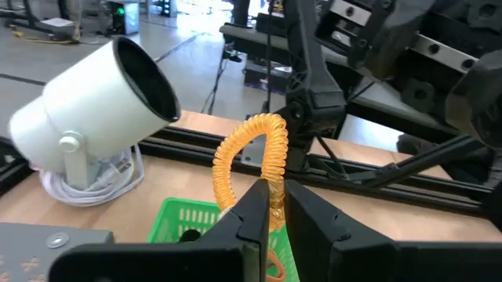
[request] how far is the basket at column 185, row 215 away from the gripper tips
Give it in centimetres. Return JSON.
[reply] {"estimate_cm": 20.5}
